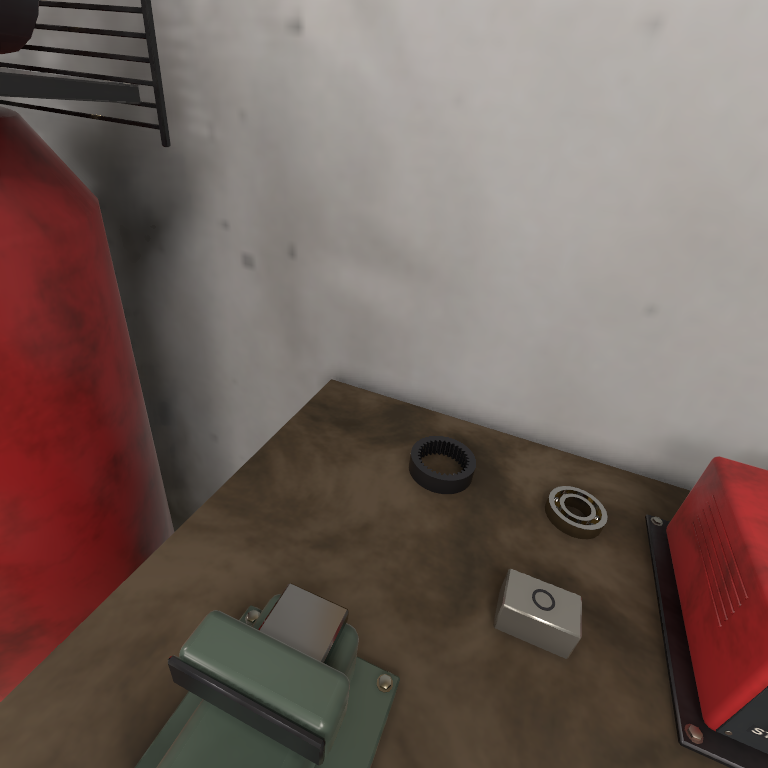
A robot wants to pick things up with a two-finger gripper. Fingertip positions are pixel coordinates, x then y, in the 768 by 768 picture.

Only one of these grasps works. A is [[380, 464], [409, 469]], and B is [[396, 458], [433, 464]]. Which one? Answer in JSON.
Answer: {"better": "B", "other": "finger_hits_object"}

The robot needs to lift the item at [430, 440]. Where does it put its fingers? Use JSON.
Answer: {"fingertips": [[401, 457], [430, 462]]}

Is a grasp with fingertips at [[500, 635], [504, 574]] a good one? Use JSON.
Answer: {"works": true}

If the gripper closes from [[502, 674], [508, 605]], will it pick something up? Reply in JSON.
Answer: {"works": false, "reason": "finger_hits_object"}

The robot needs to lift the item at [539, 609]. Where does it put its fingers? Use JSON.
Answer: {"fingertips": [[500, 572], [525, 651]]}

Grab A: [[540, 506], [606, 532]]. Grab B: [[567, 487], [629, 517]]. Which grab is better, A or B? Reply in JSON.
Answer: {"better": "A", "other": "slips"}

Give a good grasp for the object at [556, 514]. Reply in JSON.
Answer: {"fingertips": [[543, 498], [606, 531]]}

